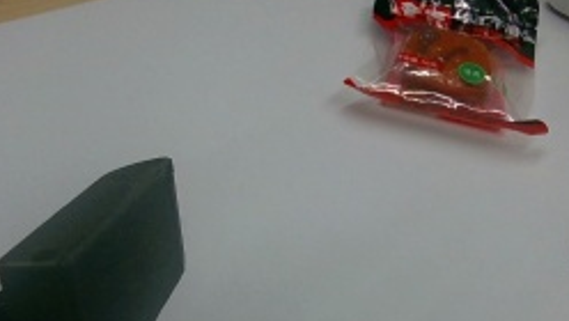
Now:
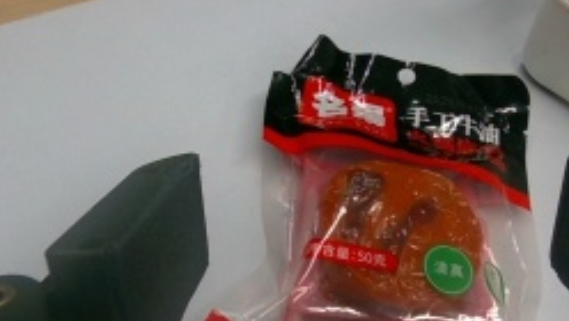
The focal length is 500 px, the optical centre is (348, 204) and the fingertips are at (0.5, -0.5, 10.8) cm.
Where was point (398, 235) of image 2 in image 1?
[444, 55]
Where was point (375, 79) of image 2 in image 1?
out of view
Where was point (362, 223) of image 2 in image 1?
[425, 49]
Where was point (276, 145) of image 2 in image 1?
[380, 23]
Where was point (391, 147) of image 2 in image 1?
[447, 27]
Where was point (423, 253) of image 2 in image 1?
[458, 65]
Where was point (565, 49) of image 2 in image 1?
out of view
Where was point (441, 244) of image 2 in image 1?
[469, 61]
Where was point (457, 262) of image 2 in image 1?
[477, 70]
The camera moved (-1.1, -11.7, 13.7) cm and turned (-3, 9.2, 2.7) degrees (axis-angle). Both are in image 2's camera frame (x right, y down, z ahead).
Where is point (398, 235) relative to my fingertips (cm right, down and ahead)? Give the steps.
Match in image 1: (444, 55)
Lens distortion: small
Corrected for the turn = (444, 55) rotated by (3, -9.2, -2.7) degrees = (356, 26)
Disparity in y = 26 - 235 = -209 px
Pixels from centre = 26 - 204 = -178 px
Depth = (focal length * move down - pixels from centre * move ahead) / disparity = (500 * (-11.7) - (-178) * 13.7) / (-209) = (-5850 - (-2438.6)) / (-209) = -3411.4 / (-209) = 16.3 cm
Right of the camera = (x - centre x) * depth / focal length = (398 - 348) * 16.3 / 500 = 1.6 cm
Down from the camera = (y - centre y) * depth / focal length = (235 - 204) * 16.3 / 500 = 1.0 cm
Offset = (right, down, depth) - fingertips = (1.6, 1.0, 16.3) - (0.5, -0.5, 10.8) = (1.1, 1.5, 5.5) cm
Between the fingers? no
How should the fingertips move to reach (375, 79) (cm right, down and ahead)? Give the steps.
Match in image 1: out of view, so can't triangulate
Estimated depth: about 22.6 cm
Right of the camera = (x - centre x) * depth / focal length = (375 - 348) * 22.6 / 500 = 1.2 cm
Down from the camera = (y - centre y) * depth / focal length = (79 - 204) * 22.6 / 500 = -5.7 cm
Offset = (right, down, depth) - fingertips = (1.2, -5.7, 22.6) - (0.5, -0.5, 10.8) = (0.7, -5.2, 11.8) cm
Between the fingers? no
